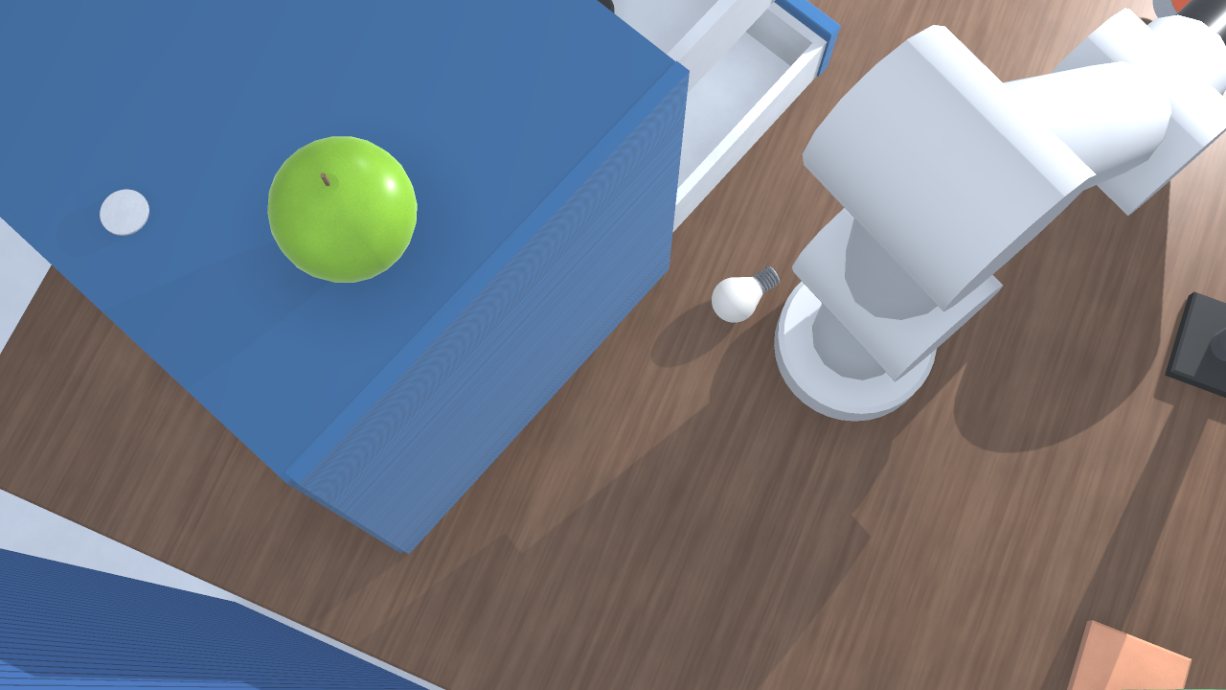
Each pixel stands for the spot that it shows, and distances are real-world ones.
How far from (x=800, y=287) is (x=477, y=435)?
0.280 metres

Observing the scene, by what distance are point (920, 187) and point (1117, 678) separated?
516mm

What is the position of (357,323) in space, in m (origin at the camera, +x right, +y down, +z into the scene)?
(-0.132, -0.011, 0.648)

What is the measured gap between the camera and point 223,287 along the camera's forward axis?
2.146 ft

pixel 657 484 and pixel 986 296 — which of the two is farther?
pixel 657 484

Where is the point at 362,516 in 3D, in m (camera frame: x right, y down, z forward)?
(-0.153, 0.105, 0.765)

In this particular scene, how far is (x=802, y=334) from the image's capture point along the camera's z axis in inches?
37.59

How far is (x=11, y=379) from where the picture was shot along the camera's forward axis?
3.239ft

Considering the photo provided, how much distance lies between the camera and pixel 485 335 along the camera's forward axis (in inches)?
28.12

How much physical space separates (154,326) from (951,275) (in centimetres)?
40.0

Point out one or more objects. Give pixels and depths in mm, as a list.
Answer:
- coin (124, 212): 664 mm

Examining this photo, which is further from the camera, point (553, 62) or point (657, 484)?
point (657, 484)

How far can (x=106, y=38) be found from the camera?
693mm

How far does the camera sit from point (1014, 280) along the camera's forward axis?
1001 millimetres

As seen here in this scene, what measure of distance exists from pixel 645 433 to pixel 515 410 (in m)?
0.116

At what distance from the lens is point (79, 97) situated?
2.244 feet

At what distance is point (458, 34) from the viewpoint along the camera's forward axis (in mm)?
692

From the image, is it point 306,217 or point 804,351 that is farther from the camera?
point 804,351
